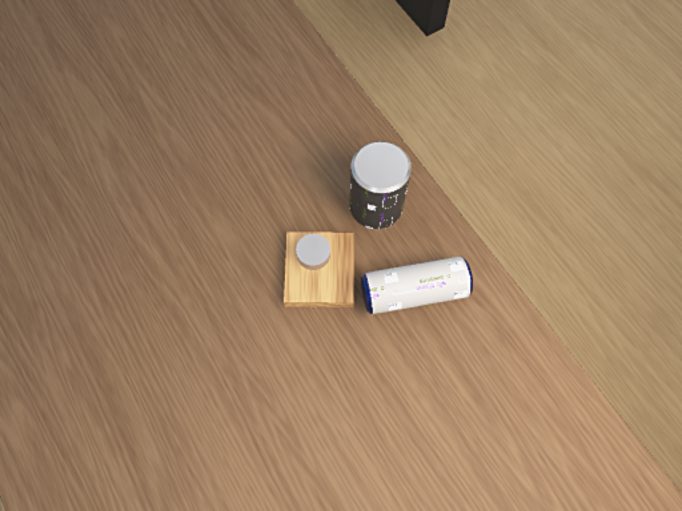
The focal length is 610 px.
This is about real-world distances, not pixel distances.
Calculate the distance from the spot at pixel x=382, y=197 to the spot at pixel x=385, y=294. about 11.9 cm
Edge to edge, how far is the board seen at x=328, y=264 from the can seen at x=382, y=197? about 2.1 cm
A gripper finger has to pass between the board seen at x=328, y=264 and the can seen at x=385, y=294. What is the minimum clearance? about 0.9 cm
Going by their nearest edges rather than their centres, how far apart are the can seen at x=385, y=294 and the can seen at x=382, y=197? about 6.9 cm
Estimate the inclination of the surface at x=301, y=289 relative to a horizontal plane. about 0 deg
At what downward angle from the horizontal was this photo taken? about 67 deg
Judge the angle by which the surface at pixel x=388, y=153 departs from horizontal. about 0 deg
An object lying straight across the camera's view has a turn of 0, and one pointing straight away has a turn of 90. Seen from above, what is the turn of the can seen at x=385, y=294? about 11 deg
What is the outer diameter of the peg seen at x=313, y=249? about 4.4 cm
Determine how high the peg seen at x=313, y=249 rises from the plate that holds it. about 1.7 cm
